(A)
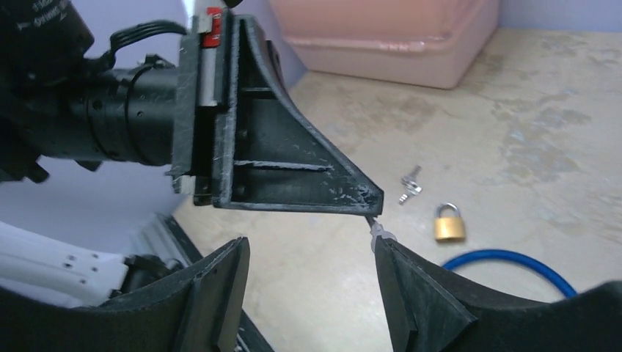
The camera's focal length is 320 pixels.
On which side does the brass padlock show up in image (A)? right
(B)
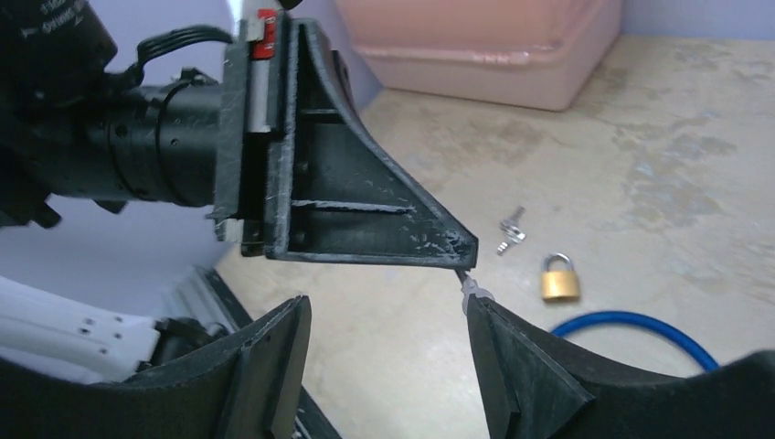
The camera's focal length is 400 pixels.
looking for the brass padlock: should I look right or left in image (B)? right
